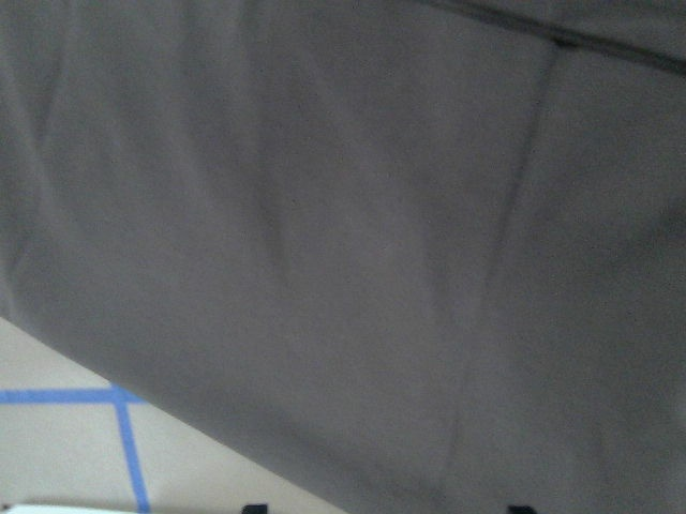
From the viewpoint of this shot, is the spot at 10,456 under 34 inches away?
Yes
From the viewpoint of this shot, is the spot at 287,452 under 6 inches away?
No
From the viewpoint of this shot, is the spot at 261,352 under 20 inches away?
Yes
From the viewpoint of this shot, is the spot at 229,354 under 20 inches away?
Yes
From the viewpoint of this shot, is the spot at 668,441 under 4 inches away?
No
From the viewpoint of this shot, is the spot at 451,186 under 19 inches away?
Yes
